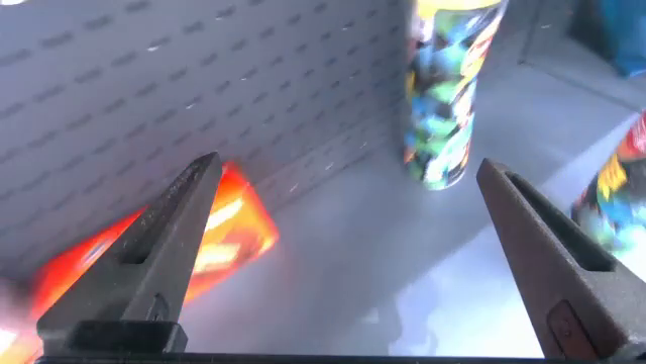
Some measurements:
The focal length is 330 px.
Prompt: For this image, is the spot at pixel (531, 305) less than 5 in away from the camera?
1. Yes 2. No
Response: 1.

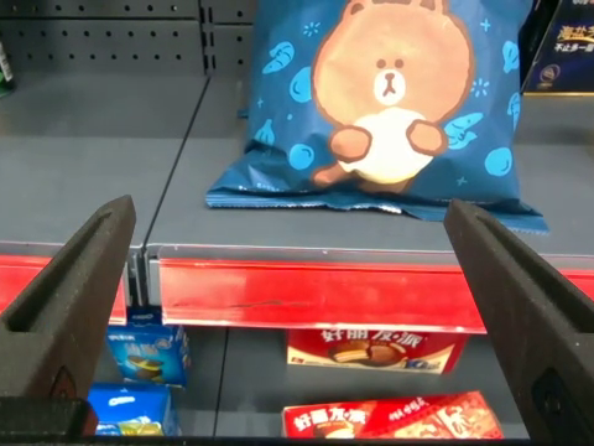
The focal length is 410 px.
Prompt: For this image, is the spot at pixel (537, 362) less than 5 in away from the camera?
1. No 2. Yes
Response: 2.

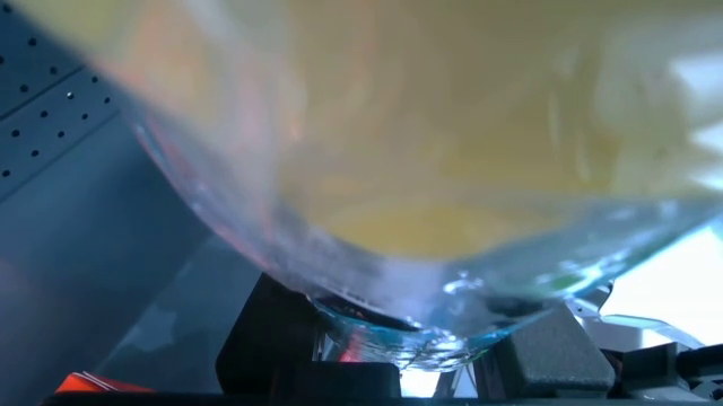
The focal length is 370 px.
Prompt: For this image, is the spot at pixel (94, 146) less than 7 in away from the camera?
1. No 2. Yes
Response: 1.

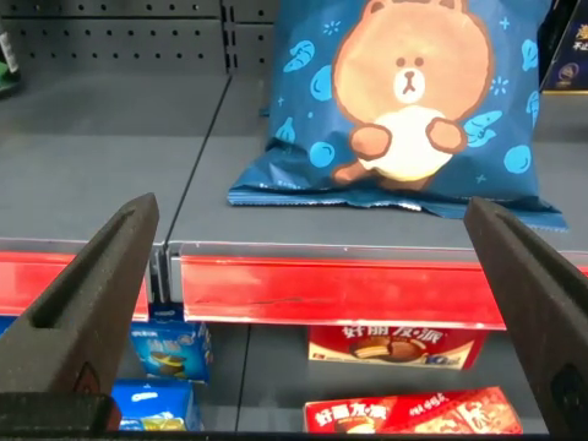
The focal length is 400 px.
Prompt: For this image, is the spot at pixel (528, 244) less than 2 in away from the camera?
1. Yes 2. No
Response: 2.

